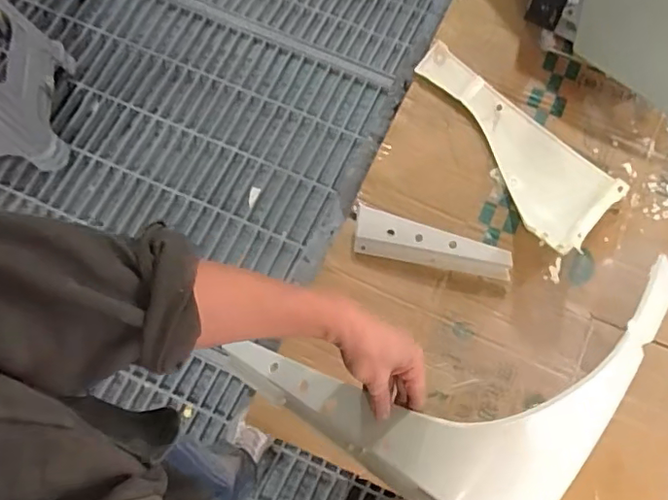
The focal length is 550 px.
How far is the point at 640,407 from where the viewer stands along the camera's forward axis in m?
0.75

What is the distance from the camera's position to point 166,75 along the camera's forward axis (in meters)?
1.78

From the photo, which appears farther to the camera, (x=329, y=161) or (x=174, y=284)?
(x=329, y=161)

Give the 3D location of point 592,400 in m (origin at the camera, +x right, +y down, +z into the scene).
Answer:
(0.272, 0.158, 0.546)

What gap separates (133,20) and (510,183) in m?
1.44

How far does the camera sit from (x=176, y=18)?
1824 mm

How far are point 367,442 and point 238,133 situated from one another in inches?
51.82

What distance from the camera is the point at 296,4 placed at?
1.84m

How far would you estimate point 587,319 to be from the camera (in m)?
0.81

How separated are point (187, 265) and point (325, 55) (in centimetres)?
147.1

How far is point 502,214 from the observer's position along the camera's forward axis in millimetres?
873

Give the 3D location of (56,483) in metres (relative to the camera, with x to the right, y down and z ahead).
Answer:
(-0.146, 0.125, 0.304)

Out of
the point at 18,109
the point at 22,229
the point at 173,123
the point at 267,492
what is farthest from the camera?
the point at 173,123

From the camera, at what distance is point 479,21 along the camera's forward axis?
38.58 inches

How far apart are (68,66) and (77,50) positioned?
0.07 meters

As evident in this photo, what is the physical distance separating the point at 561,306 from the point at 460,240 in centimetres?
19.0

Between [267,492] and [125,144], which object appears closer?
[267,492]

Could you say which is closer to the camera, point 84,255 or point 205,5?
point 84,255

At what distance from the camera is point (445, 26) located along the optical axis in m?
0.97

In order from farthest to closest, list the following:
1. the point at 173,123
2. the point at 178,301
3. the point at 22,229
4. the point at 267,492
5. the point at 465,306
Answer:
the point at 173,123, the point at 267,492, the point at 465,306, the point at 178,301, the point at 22,229

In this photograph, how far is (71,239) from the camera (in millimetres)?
366

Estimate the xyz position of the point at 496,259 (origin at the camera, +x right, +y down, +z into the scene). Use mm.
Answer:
(248, 15, 812)

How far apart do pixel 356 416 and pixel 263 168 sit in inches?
45.91
